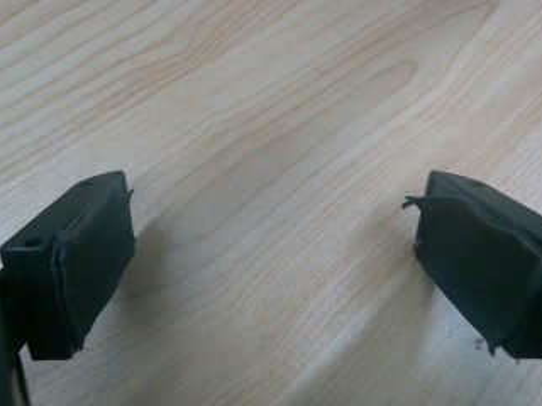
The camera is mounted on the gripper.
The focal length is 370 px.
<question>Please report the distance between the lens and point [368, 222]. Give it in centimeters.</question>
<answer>11.1 cm</answer>
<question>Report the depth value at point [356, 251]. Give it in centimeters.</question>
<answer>10.7 cm</answer>
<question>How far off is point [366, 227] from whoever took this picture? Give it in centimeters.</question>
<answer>11.0 cm</answer>
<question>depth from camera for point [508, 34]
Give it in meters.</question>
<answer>0.145 m</answer>
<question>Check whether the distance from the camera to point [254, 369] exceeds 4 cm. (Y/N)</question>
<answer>Y</answer>
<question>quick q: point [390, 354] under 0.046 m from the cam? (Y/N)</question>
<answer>N</answer>
